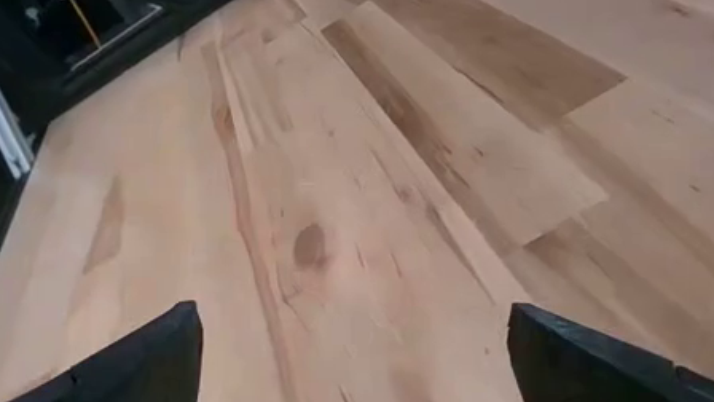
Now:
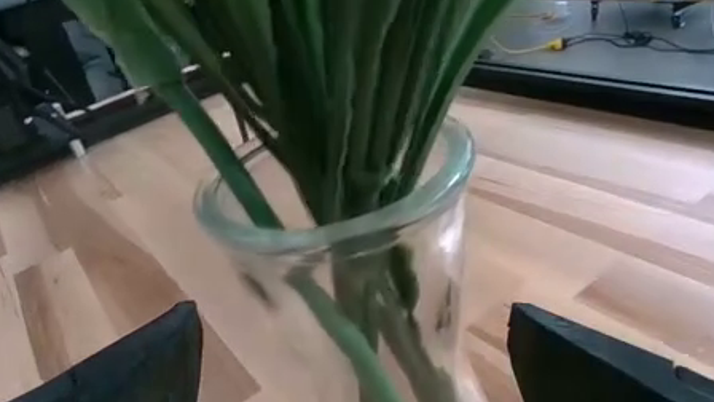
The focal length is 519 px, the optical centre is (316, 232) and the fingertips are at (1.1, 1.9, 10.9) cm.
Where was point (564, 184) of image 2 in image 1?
out of view
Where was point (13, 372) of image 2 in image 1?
[349, 99]
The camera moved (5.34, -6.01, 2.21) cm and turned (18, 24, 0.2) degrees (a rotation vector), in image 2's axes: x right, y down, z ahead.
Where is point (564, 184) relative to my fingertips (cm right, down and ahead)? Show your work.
Match in image 1: out of view, so can't triangulate
Depth by eye ≈ 31.6 cm
Right of the camera ≈ 15.3 cm
Down from the camera ≈ -2.9 cm
Offset = (right, down, depth) - fingertips = (15.3, -2.9, 31.6) - (1.1, 1.9, 10.9) = (14.2, -4.8, 20.7) cm
If I closed now, would that point be between the fingertips? no
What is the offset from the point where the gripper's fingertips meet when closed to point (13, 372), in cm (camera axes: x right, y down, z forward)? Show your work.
Match in image 1: (349, 99)
Lens distortion: small
With the camera's turn undone = (349, 99) rotated by (-18, -24, -0.2) degrees = (124, 265)
Disparity in x = 124 - 13 = 111 px
Pixels from centre = 124 - 316 = -192 px
Depth = (focal length · move right - pixels from centre · move ahead) / disparity = (519 · 5.34 - (-192) · 2.21) / 111 = (2771.46 - (-424.32)) / 111 = 3195.78 / 111 = 28.8 cm
Right of the camera ≈ -17.1 cm
Down from the camera ≈ 7.9 cm
Offset = (right, down, depth) - fingertips = (-17.1, 7.9, 28.8) - (1.1, 1.9, 10.9) = (-18.2, 6.0, 17.9) cm
If I closed now, would that point be between the fingertips? no
